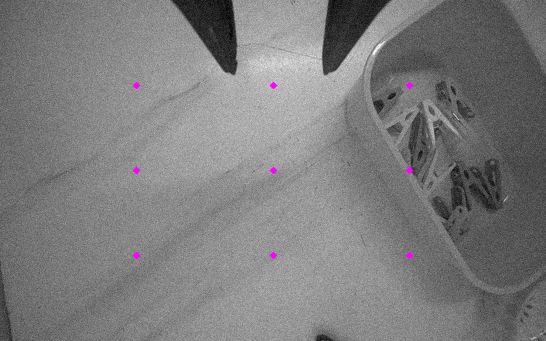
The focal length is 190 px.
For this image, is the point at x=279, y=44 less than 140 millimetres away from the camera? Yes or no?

No.

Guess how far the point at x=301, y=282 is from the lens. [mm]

220

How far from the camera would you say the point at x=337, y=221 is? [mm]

223

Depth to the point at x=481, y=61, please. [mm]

205

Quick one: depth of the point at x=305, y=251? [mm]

220

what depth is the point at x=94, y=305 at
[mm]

203

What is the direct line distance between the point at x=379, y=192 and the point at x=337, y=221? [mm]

60

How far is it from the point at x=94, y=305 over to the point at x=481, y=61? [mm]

480

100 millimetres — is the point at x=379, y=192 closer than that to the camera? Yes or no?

No.

